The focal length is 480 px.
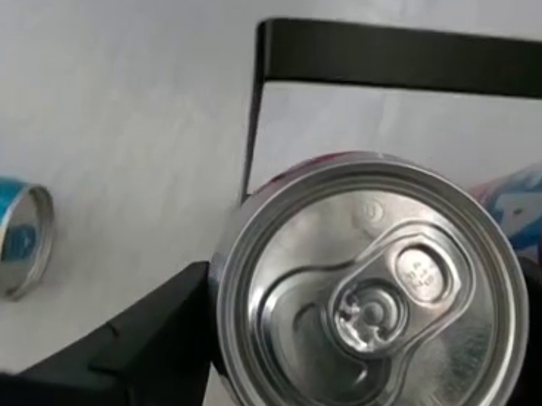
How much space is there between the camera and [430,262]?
86 millimetres

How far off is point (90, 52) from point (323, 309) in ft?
0.749

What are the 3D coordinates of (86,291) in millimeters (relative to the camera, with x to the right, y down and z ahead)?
(-90, 44, 241)

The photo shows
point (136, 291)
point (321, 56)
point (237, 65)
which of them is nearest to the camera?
point (321, 56)

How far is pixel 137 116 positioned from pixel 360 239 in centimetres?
19.9

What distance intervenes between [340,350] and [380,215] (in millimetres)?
26

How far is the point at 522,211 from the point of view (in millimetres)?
127

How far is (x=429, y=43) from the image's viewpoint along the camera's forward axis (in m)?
0.081

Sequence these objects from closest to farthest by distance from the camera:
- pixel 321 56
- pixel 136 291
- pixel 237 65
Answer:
pixel 321 56 < pixel 136 291 < pixel 237 65

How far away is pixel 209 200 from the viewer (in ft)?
0.835

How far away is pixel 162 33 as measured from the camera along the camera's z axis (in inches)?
10.55

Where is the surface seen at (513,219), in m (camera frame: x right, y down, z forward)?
(0.069, 0.005, 0.129)

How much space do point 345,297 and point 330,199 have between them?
18mm

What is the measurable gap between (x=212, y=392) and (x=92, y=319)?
6.9cm

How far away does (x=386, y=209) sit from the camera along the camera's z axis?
0.088 meters

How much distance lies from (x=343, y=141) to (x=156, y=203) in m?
0.107

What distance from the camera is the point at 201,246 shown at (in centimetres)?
25.0

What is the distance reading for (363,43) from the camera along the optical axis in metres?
0.080

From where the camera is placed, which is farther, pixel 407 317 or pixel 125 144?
pixel 125 144

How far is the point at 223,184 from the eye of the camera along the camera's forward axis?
0.257 meters

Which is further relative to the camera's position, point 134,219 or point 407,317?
point 134,219

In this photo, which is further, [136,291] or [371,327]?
[136,291]

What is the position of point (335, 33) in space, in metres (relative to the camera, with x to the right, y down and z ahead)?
(0.011, -0.029, 0.080)
